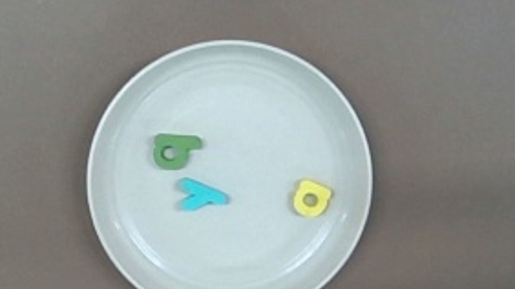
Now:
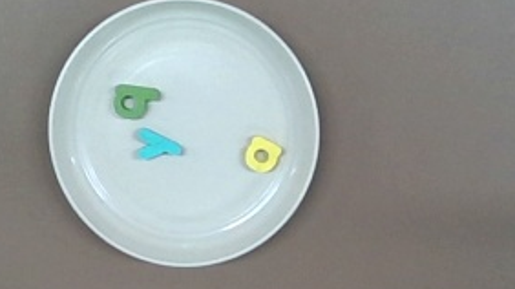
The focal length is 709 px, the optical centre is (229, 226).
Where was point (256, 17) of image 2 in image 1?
[298, 56]
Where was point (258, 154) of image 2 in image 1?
[307, 198]
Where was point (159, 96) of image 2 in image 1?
[201, 143]
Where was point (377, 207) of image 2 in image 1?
[432, 245]
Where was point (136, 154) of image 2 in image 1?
[179, 206]
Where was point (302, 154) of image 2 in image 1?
[353, 197]
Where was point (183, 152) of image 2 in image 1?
[228, 201]
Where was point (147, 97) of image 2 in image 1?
[187, 146]
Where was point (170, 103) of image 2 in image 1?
[213, 150]
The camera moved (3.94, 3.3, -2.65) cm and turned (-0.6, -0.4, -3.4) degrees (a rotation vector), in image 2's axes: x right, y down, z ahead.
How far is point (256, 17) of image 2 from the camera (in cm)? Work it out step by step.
In image 1: (298, 56)
Lens distortion: small
With the camera's turn undone = (298, 56) rotated by (0.6, 0.4, 3.4) degrees = (313, 53)
Shift in x = 313 - 256 = 57 px
Pixels from centre = 313 - 229 = 84 px
Depth = (focal length * move right - pixels from centre * move ahead) / shift = (709 * 3.94 - 84 * (-2.65)) / 57 = (2793.46 - (-222.6)) / 57 = 3016.06 / 57 = 52.9 cm
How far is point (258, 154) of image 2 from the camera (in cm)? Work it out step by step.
In image 1: (307, 198)
Lens distortion: small
With the camera's turn undone = (307, 198) rotated by (0.6, 0.4, 3.4) degrees = (314, 195)
Shift in x = 314 - 258 = 56 px
Pixels from centre = 314 - 229 = 85 px
Depth = (focal length * move right - pixels from centre * move ahead) / shift = (709 * 3.94 - 85 * (-2.65)) / 56 = (2793.46 - (-225.25)) / 56 = 3018.71 / 56 = 53.9 cm
